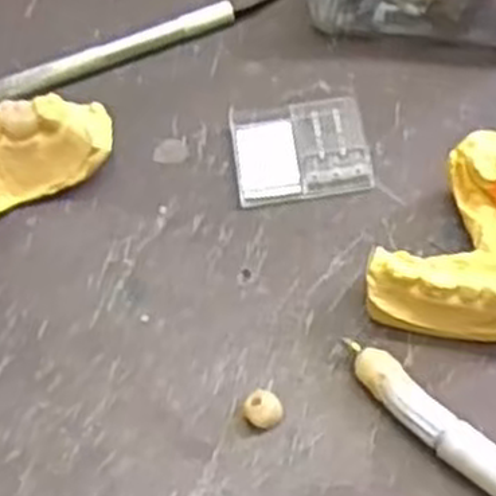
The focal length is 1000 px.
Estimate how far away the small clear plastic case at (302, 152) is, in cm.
33.1
